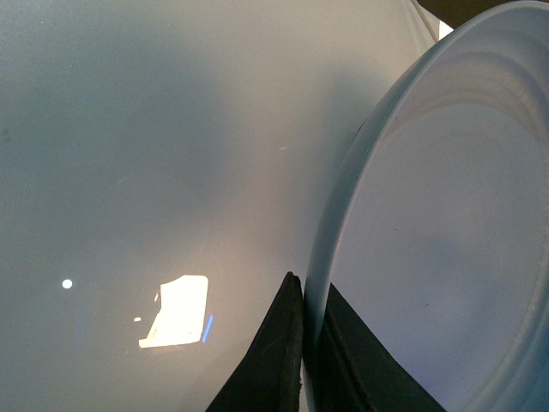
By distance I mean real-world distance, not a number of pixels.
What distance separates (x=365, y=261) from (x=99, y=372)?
0.274 meters

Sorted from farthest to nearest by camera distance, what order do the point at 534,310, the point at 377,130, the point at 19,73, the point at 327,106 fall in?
the point at 327,106 → the point at 19,73 → the point at 534,310 → the point at 377,130

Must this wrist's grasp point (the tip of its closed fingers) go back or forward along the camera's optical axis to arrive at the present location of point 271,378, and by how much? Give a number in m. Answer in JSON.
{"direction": "back", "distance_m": 0.039}

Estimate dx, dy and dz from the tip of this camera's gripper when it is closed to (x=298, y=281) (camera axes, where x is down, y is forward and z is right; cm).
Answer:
(-0.3, -1.1, -0.2)

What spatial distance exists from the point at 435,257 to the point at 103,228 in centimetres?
26.3

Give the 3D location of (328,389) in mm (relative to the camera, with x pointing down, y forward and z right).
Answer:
(39, 75, 12)

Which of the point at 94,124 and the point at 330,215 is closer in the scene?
the point at 330,215

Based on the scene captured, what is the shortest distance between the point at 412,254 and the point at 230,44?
31.6 cm

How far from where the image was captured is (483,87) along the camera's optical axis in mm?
138

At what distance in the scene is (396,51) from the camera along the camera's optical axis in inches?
18.97

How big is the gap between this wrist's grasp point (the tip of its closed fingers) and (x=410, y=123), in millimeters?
72

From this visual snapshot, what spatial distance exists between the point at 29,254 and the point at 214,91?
22.3cm

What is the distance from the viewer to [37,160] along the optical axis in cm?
26.8

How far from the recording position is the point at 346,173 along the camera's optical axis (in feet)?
0.291

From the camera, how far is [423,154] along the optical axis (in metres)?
0.133

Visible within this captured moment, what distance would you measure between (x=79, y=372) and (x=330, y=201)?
0.967 ft

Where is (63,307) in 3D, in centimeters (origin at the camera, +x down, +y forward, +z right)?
(7.9, 27.7, -17.2)

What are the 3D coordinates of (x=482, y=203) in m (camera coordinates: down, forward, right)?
(-0.003, 0.156, 0.096)

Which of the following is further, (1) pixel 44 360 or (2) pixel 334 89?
(2) pixel 334 89

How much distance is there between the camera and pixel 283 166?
1.296 feet

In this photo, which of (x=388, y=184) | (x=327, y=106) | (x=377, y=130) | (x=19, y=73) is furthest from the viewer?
(x=327, y=106)

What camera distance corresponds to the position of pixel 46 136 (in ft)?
0.893

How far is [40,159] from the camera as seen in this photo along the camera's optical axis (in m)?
0.270

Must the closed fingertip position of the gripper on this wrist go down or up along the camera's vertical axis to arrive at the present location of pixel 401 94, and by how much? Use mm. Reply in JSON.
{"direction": "up", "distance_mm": 51}

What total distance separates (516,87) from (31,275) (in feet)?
1.097

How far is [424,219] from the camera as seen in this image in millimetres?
139

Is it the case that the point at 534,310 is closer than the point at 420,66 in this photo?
No
